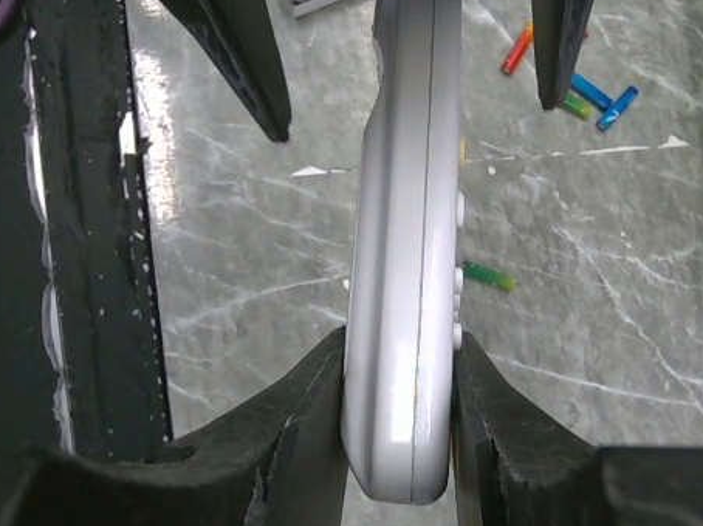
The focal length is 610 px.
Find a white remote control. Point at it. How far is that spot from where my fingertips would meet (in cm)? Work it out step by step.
Where the fingertips would meet: pixel (399, 344), depth ≈ 14.9 cm
White remote control: pixel (404, 330), depth ≈ 11.0 cm
Forward = object depth − fingertip depth = 11.0 − 14.9 = -3.9 cm
Right of the fingertips ≈ 0.2 cm
Down from the fingertips ≈ -0.7 cm
Distance = √(forward² + right² + down²) = √((-3.9)² + 0.2² + (-0.7)²) = 4.0 cm
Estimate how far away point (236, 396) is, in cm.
43.8
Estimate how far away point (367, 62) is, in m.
0.458
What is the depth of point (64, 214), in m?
0.415
